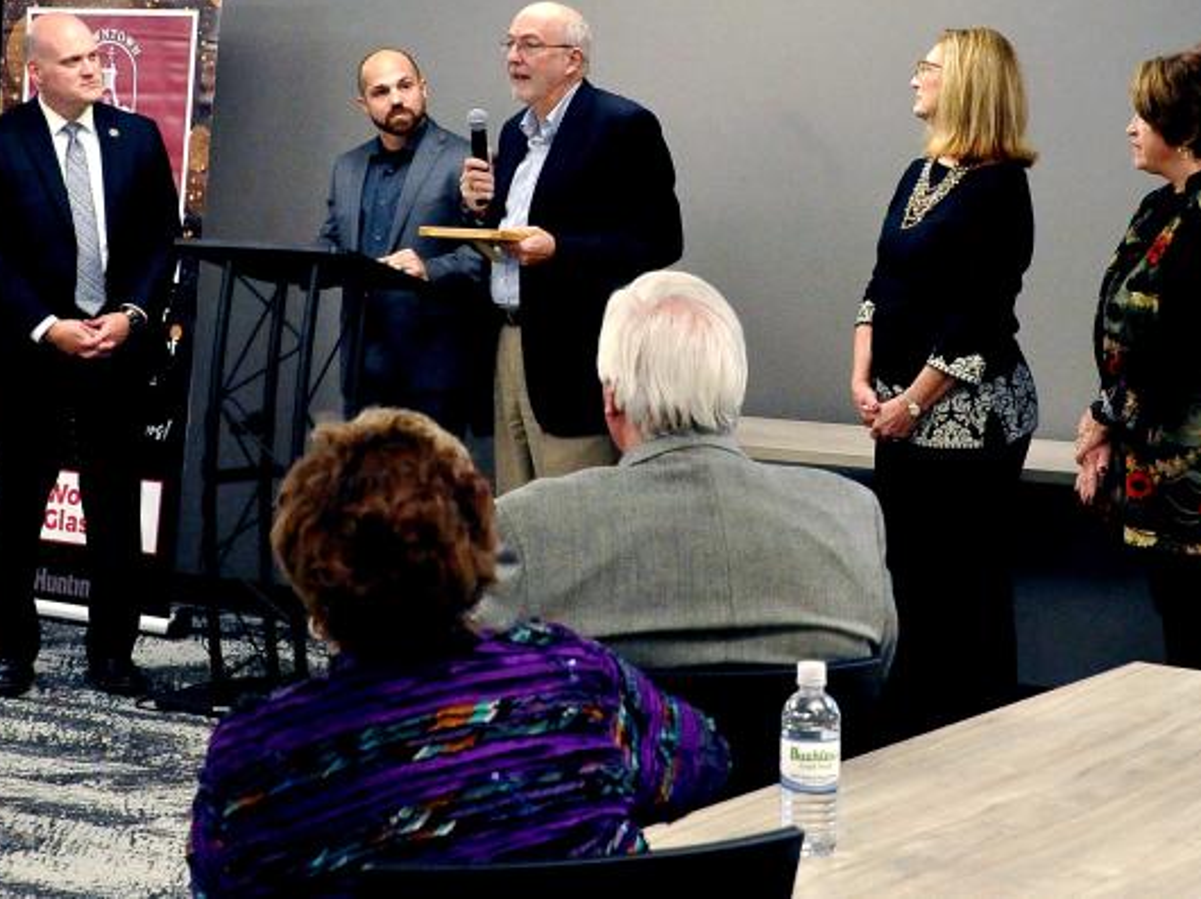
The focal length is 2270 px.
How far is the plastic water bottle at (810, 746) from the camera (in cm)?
220.1
